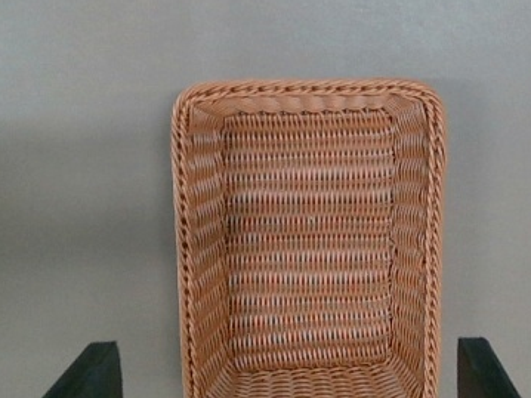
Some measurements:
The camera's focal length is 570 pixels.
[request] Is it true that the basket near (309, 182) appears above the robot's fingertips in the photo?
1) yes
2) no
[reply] 1
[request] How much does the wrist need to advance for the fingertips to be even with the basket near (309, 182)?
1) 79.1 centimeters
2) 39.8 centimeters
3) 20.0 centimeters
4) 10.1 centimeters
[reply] 2
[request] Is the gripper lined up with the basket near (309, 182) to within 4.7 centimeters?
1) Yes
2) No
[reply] 1
